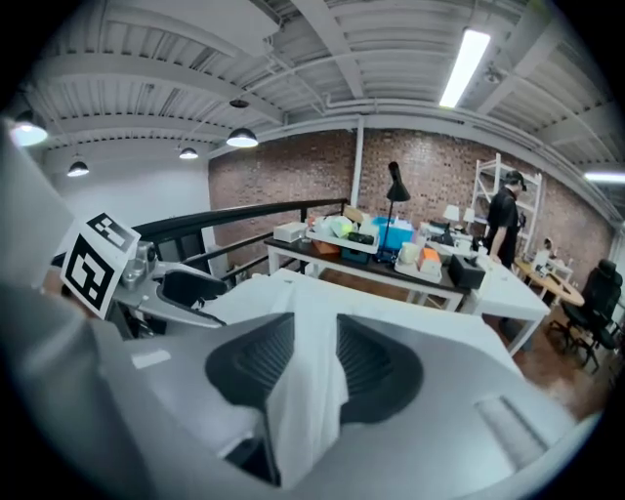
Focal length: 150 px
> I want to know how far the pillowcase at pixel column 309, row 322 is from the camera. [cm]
The depth is 35.5 cm.
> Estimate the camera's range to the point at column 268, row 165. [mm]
Around 3470 mm.
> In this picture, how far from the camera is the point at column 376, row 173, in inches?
Somewhere near 95.2 in.
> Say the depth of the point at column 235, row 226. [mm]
4731 mm.
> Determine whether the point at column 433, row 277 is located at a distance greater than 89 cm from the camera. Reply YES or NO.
NO.
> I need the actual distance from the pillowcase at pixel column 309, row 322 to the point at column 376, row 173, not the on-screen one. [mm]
About 2791 mm apart.
